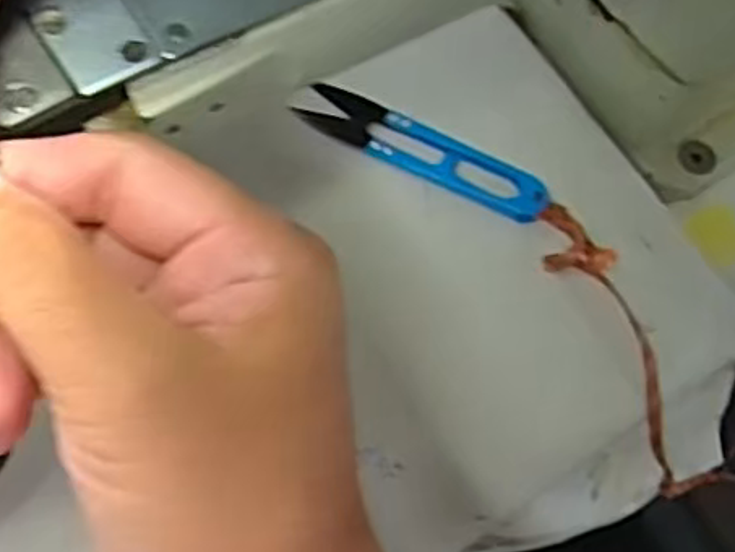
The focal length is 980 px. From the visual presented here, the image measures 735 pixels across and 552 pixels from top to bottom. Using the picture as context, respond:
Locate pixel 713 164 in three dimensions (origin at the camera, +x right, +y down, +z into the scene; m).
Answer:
(0.139, -0.045, 0.396)

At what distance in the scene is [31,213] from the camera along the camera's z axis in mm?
188

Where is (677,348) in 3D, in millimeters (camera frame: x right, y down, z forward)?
(110, 25, 352)

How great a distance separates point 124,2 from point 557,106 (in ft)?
0.667

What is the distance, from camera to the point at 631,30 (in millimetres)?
351

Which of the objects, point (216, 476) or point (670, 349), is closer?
point (216, 476)

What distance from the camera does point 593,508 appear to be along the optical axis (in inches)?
14.91

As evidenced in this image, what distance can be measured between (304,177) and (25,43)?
0.498ft

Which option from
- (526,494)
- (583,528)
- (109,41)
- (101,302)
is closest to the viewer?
(101,302)

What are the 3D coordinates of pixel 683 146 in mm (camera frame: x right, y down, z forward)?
(128, -52, 399)

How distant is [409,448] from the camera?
332 mm

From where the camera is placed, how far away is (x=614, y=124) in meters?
0.382

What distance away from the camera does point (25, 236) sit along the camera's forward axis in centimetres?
18.3

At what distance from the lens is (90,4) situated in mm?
227

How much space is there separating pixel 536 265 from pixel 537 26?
0.104m

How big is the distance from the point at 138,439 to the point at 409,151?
0.212m

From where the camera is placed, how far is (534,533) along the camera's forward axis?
0.368 m

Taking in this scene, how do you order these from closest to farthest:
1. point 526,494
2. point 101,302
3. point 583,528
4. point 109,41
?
1. point 101,302
2. point 109,41
3. point 526,494
4. point 583,528

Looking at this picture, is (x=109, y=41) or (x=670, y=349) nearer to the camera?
(x=109, y=41)

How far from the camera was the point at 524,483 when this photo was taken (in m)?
0.340

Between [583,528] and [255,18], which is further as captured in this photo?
[583,528]

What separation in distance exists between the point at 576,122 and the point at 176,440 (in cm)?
24.6

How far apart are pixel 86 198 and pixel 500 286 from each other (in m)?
0.175
